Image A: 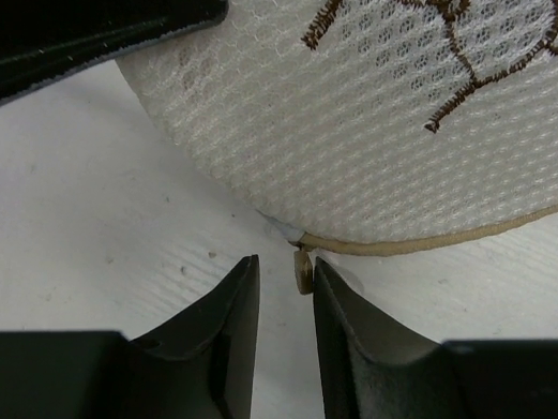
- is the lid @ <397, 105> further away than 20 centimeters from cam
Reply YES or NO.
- NO
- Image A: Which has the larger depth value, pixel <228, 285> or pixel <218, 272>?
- pixel <218, 272>
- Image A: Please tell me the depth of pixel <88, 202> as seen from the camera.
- 20.4 centimeters
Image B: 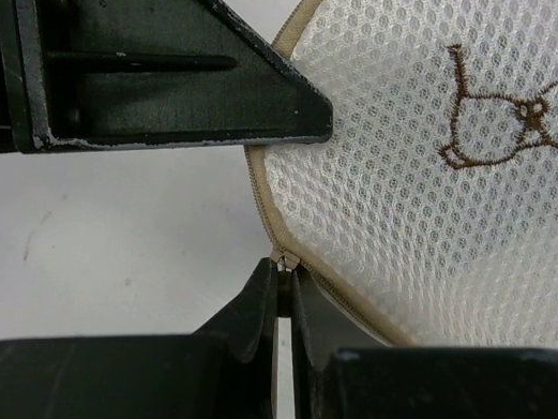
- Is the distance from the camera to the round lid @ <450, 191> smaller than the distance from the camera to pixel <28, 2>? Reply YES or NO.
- NO
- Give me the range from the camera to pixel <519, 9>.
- 12.5 centimeters
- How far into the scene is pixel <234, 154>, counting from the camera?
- 30.3 centimeters
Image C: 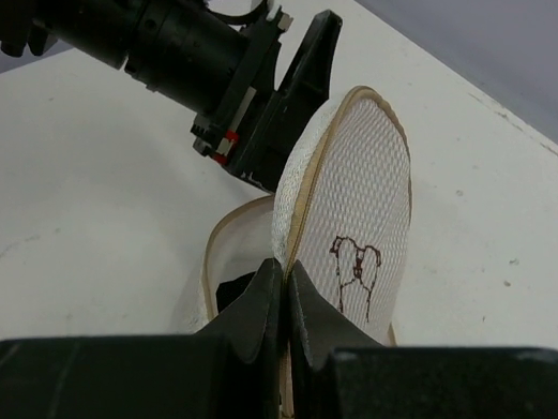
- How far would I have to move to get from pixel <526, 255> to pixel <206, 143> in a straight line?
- 34.4 centimeters
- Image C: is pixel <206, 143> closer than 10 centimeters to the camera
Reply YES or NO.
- NO
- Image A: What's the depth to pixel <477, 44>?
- 8.6 centimeters
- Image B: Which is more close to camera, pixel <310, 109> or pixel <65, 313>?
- pixel <310, 109>
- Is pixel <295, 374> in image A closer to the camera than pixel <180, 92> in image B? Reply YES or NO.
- NO
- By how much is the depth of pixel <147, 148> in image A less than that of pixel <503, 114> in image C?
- 31.9 centimeters
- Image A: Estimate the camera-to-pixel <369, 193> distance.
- 11.2 centimeters
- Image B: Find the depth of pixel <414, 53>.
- 12.8 centimeters
